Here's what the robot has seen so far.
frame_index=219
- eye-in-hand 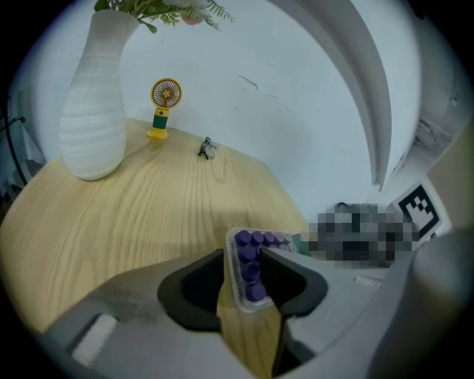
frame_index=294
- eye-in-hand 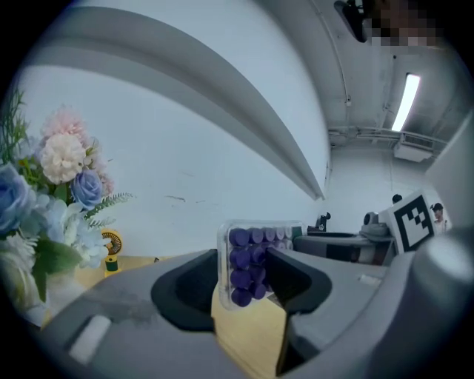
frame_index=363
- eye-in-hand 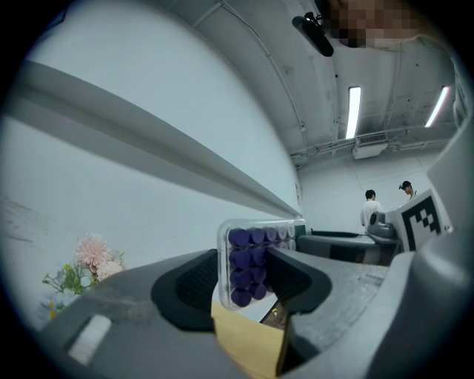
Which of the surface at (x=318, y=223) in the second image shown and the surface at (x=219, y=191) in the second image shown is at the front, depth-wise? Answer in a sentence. The nearer one is the surface at (x=219, y=191) in the second image shown.
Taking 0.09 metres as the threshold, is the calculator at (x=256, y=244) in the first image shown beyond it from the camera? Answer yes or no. yes
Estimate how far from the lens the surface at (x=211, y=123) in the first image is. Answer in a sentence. I'd estimate 0.351 metres.
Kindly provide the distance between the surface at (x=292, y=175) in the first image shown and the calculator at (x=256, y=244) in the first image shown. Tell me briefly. Best guess: 0.573 metres.
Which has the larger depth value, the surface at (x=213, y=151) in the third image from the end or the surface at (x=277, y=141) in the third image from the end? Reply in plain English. Farther: the surface at (x=277, y=141) in the third image from the end
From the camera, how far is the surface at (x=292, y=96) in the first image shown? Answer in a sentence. It's 0.330 metres away.
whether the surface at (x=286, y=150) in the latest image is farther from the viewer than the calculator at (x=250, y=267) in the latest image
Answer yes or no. yes
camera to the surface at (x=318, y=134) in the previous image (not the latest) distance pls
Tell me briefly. Depth: 1.163 metres.
